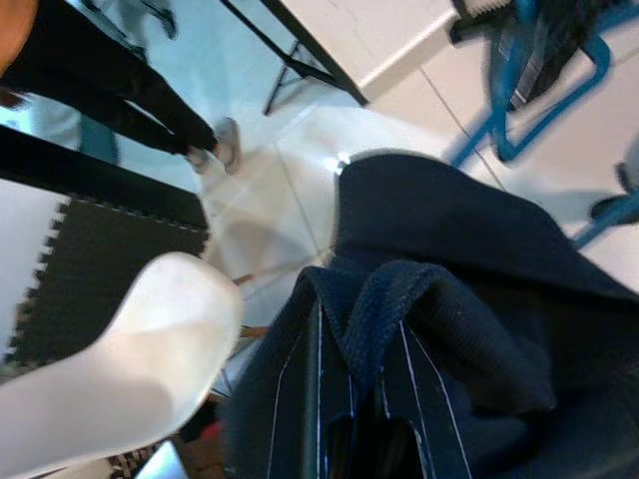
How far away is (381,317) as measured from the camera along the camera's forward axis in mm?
78

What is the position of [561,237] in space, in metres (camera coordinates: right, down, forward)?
(0.095, 0.001, 0.154)

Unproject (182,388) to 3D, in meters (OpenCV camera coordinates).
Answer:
(-0.303, 0.341, 0.877)

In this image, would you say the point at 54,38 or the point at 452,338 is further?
the point at 54,38

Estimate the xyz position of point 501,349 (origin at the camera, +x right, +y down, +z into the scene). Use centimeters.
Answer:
(4.7, 3.0, 10.1)

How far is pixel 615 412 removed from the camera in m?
0.108

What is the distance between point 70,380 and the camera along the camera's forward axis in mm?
868

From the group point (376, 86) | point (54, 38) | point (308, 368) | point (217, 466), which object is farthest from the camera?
point (376, 86)

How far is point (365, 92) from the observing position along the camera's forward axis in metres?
1.200

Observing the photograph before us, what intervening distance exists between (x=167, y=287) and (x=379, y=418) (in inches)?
39.23

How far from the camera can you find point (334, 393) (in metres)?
0.068

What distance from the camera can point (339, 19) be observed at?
0.994 m

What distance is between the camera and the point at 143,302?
3.256ft

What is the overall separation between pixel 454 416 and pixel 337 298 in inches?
1.22

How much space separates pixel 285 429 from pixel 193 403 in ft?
2.864

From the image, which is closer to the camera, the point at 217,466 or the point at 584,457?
the point at 584,457

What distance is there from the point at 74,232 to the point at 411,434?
3.928 feet

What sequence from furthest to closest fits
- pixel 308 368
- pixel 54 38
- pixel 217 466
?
pixel 54 38
pixel 217 466
pixel 308 368

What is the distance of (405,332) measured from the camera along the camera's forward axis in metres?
0.078

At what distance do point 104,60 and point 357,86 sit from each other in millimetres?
678

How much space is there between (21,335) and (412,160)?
4.046 ft

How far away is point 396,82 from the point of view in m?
1.193

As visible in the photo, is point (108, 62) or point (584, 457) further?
point (108, 62)
